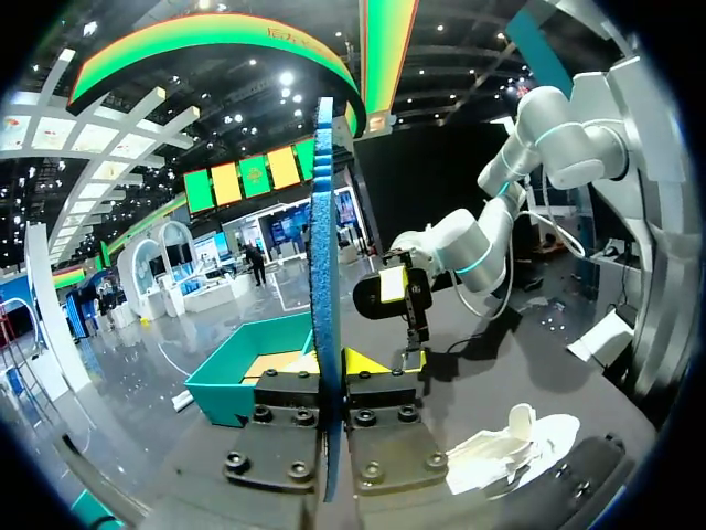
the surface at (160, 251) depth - 4.85m.
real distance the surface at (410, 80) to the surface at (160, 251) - 8.02m.
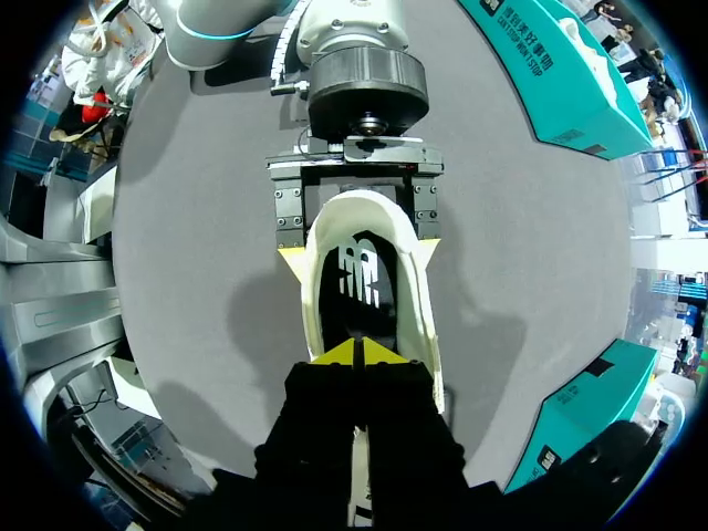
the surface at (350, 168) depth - 0.20m.
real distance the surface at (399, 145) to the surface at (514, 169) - 0.17m.
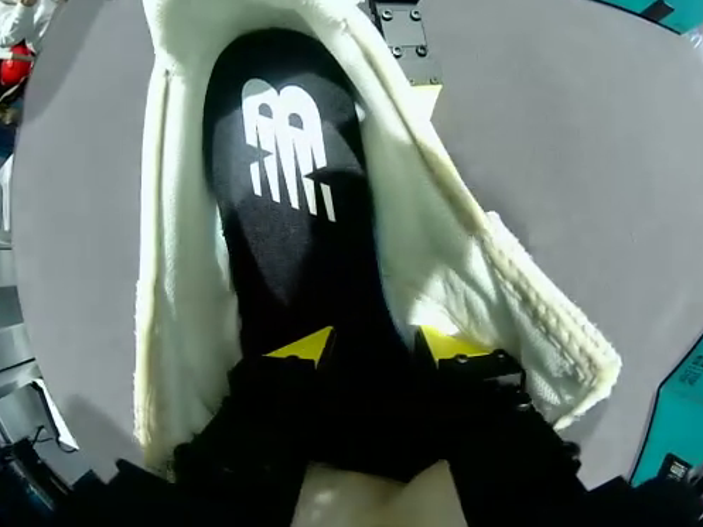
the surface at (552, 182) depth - 0.15m.
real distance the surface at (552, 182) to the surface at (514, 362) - 0.13m.
